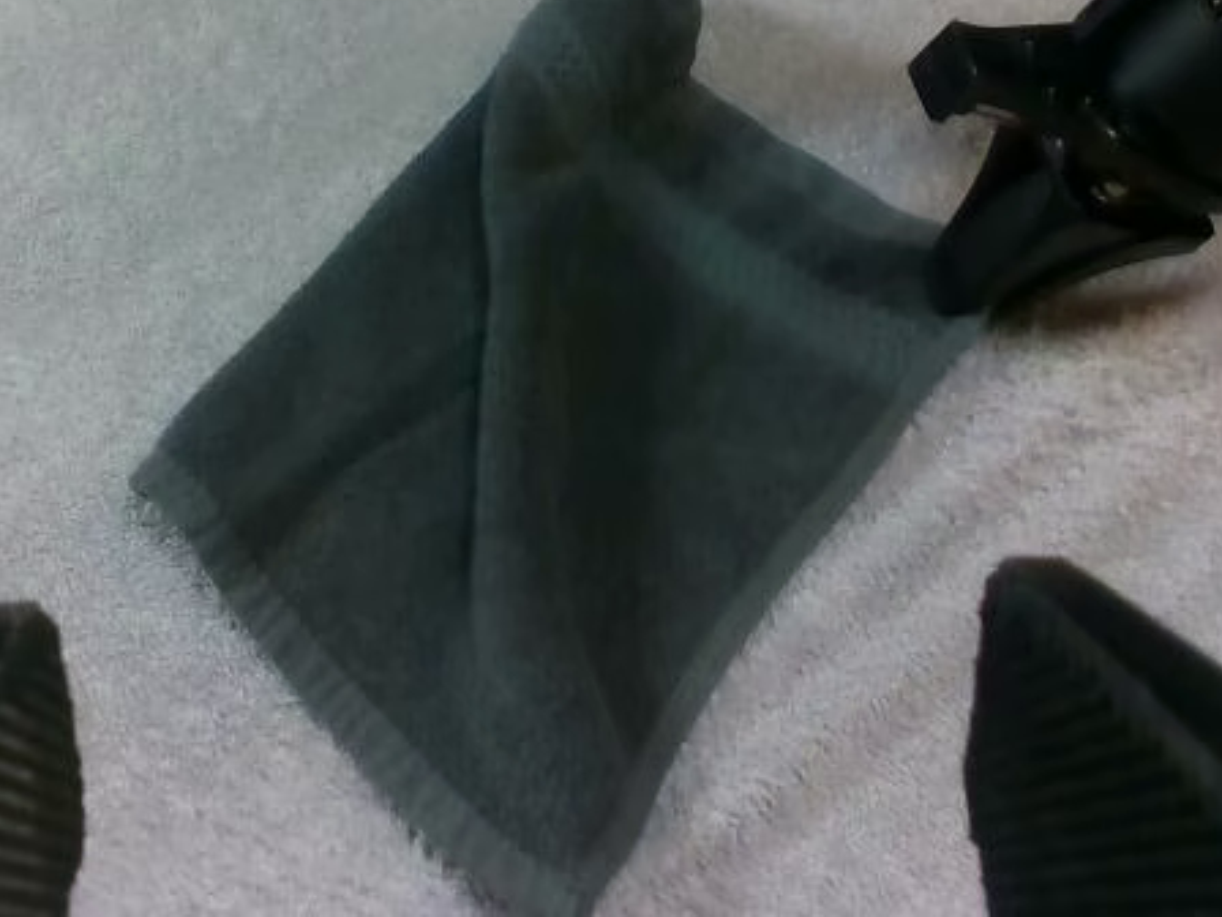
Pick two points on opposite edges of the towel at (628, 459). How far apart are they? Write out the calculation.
Real span ≈ 17.3 cm
Edge pixels: (361, 224), (775, 588)
Span in the image = sqrt((775 - 361)^2 + (588 - 224)^2) = 551 px
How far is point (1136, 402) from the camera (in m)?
0.49
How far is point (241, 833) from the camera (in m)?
0.41
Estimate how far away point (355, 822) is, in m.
0.42
